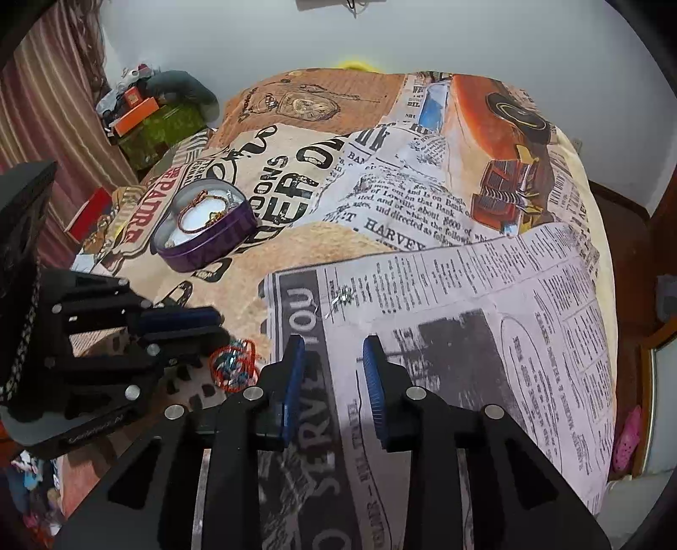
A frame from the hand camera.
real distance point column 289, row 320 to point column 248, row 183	7.5 inches
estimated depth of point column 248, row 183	10.7 inches
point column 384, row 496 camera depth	3.3 inches
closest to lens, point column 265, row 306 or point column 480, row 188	Point column 265, row 306
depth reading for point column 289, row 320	5.9 inches
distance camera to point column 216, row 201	9.5 inches
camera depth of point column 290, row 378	3.5 inches
